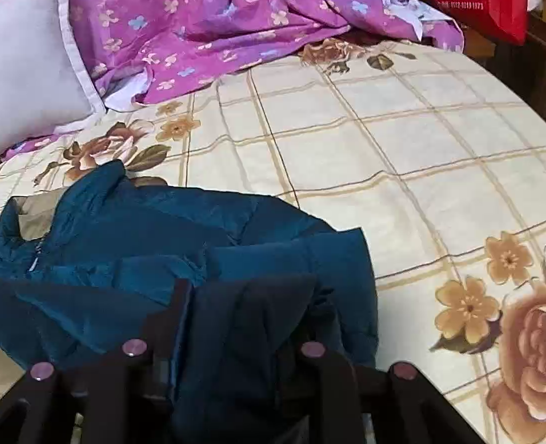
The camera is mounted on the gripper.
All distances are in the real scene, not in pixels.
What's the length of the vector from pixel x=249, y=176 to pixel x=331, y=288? 6.9 inches
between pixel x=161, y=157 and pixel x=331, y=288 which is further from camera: Pixel x=161, y=157
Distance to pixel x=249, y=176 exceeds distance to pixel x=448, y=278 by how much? 3.7 inches
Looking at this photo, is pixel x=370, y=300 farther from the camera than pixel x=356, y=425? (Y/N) Y
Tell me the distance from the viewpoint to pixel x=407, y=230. 9.3 inches
